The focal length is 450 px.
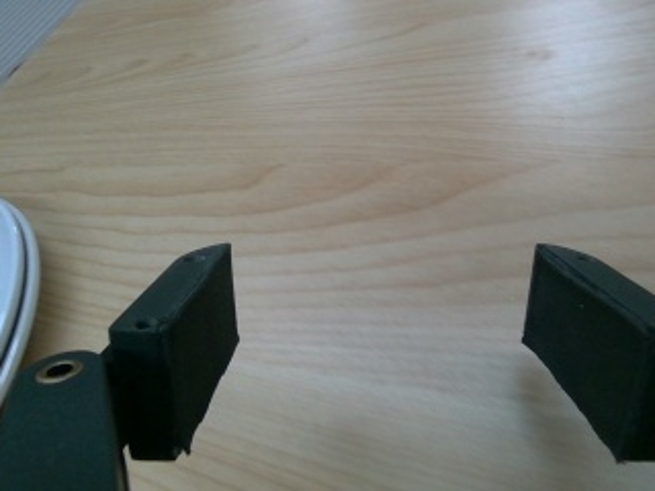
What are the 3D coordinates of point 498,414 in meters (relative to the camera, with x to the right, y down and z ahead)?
(0.045, 0.044, 0.114)

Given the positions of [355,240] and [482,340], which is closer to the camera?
[482,340]

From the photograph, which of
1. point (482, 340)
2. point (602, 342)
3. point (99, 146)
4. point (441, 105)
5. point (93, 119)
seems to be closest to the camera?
point (602, 342)

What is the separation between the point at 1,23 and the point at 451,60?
1.497 ft

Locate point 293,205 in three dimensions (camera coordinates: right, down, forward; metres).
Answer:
(-0.013, -0.016, 0.179)

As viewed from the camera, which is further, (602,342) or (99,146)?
(99,146)

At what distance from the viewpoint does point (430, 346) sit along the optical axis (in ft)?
0.424

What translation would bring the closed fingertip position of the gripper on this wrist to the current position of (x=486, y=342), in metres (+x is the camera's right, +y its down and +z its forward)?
(0.032, 0.021, 0.013)

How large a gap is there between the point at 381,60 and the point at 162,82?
137 mm

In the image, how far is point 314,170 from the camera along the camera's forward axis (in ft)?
0.611

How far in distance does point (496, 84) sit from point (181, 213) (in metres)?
0.145

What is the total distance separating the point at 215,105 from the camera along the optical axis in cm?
23.8

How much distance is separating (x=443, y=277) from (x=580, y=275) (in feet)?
0.203

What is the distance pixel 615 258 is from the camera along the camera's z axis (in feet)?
0.414

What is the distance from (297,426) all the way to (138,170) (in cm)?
15.8

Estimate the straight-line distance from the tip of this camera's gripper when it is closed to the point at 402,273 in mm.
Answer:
36

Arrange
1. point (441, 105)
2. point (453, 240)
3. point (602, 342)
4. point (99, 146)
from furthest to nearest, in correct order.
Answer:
point (99, 146), point (441, 105), point (453, 240), point (602, 342)

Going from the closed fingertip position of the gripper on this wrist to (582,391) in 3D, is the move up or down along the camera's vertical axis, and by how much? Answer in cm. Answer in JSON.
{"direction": "down", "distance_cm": 2.0}

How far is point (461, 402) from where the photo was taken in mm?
118

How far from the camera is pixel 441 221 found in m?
0.152

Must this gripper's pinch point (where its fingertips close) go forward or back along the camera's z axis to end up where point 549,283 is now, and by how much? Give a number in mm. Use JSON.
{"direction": "back", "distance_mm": 25}

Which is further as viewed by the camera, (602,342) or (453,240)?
(453,240)

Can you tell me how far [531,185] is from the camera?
0.149 metres

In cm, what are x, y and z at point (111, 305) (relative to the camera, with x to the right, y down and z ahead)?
(-8.5, 2.4, 17.9)

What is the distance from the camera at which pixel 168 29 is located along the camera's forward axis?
12.30 inches

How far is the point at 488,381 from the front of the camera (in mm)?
119

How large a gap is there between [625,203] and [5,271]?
22.2 centimetres
